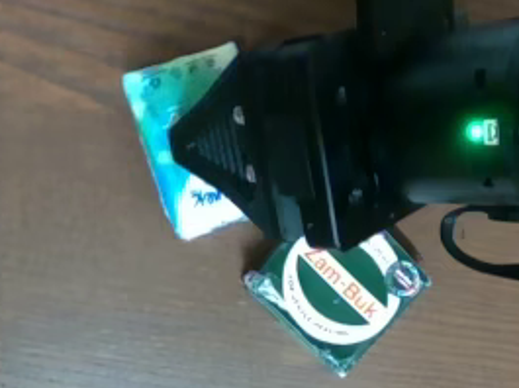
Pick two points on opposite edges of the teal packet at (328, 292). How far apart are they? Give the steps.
True size: about 6.2 cm
Edges: (291, 330), (387, 234)
Size in the image = sqrt((387 - 291)^2 + (330 - 234)^2) = 136 px
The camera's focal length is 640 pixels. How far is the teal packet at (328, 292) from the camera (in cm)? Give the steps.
Distance from the camera = focal length * true size / size in the image = 640 * 6.2 / 136 = 29.2 cm
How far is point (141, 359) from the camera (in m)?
0.303
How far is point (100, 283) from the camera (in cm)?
30.1
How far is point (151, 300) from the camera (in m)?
0.304
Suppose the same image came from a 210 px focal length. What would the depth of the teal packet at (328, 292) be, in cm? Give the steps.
Distance from the camera = focal length * true size / size in the image = 210 * 6.2 / 136 = 9.6 cm
